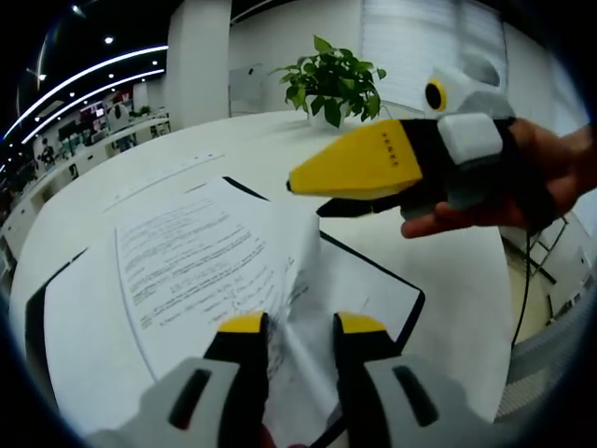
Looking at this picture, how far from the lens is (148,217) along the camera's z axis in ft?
0.653

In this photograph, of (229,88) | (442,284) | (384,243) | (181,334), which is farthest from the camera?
(229,88)

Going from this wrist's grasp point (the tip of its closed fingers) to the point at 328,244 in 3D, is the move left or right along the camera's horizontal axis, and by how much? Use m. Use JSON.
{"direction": "right", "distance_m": 0.022}

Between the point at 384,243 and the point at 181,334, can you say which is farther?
the point at 384,243

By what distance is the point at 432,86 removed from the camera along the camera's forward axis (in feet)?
0.322

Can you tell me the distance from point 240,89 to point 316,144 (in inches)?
124.61

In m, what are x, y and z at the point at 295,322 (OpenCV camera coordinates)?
(-0.004, 0.064, 0.117)

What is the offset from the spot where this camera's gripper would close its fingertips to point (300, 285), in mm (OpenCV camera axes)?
(-4, -14, 24)

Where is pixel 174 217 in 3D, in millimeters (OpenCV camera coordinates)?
(-151, -8, 201)

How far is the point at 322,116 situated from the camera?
612 mm

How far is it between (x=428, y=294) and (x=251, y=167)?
328 millimetres

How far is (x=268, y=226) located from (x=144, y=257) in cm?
13.6

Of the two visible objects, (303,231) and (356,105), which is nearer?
(303,231)

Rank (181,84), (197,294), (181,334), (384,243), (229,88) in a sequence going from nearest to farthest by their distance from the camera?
(181,334), (197,294), (384,243), (181,84), (229,88)

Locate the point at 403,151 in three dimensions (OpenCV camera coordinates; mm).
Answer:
(42, -30, 69)

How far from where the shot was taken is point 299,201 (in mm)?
251

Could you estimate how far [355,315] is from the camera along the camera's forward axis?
10.0 centimetres

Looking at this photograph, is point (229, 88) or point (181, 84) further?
point (229, 88)

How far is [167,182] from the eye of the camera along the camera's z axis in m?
0.293

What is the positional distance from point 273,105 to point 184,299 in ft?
10.075

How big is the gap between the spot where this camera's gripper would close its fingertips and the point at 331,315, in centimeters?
1.9

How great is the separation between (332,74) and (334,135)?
0.233 metres

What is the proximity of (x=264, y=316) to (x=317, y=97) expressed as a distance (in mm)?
655

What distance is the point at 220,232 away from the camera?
184mm

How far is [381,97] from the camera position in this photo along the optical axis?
1.752 meters

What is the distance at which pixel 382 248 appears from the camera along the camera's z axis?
19.1 cm

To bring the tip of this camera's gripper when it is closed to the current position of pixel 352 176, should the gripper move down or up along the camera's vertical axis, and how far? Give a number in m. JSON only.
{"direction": "up", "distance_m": 0.077}
